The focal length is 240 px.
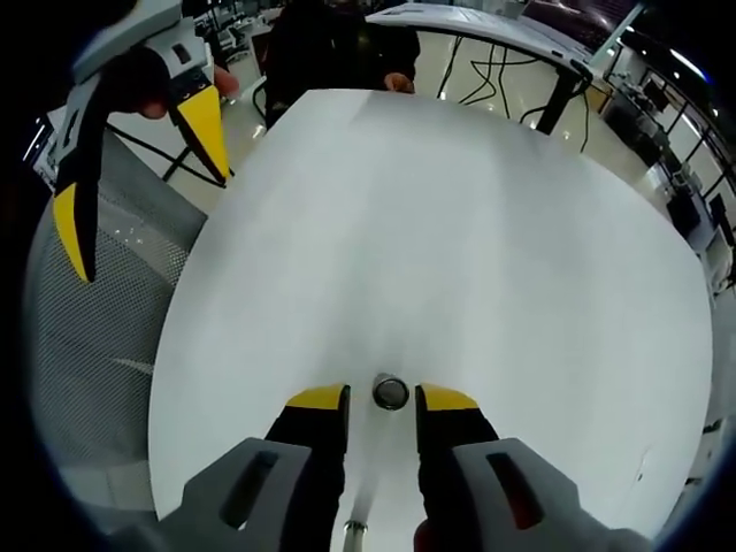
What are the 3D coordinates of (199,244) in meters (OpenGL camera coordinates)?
(-0.172, 0.036, -0.188)

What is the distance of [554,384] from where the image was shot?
14.3cm

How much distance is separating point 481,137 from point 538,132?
13.4 centimetres

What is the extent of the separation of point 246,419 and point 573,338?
26.8cm

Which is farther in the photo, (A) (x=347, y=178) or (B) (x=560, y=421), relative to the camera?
(A) (x=347, y=178)

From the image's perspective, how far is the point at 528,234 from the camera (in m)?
0.191

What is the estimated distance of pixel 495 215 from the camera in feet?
0.646

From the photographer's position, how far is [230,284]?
0.569 feet

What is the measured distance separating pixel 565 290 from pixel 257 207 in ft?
0.959

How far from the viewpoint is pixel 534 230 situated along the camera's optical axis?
0.633 ft

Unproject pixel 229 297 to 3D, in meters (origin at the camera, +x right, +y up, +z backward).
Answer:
(-0.118, -0.013, -0.169)

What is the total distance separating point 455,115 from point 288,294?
0.301 meters

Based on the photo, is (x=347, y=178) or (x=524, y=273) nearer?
(x=524, y=273)

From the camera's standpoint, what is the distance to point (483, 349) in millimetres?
156

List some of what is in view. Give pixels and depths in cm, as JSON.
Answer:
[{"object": "metal pin", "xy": [391, 392], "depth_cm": 14.3}]

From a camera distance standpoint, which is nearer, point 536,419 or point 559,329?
point 536,419

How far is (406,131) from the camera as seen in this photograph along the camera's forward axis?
0.240 metres

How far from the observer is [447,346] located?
15.7cm
